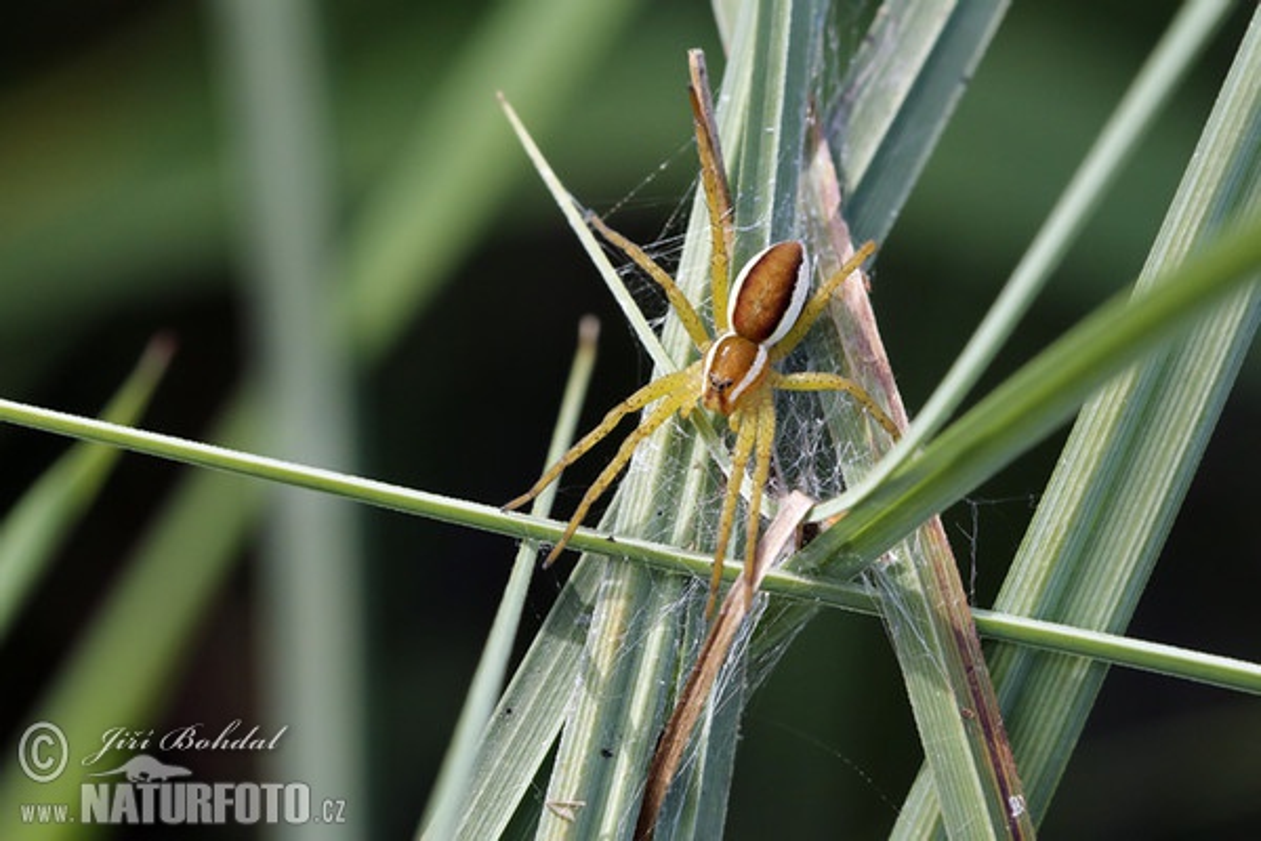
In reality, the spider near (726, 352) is 3.0 cm wide.
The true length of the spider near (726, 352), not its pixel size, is 4.4 cm.
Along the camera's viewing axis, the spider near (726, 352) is 14.5 cm out.
